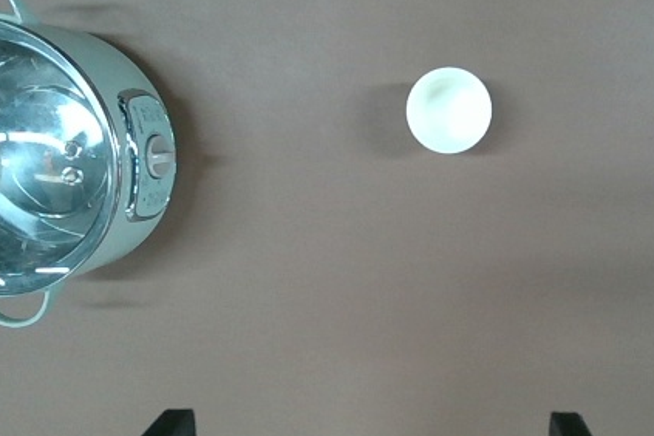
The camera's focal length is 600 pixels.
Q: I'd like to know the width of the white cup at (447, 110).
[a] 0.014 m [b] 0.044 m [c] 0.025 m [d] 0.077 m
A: [d]
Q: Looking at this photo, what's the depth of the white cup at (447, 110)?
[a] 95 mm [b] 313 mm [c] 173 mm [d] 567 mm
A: [d]
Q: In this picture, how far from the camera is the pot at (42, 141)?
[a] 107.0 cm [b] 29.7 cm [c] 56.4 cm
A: [c]
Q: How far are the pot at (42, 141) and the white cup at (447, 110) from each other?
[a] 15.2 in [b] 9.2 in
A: [a]
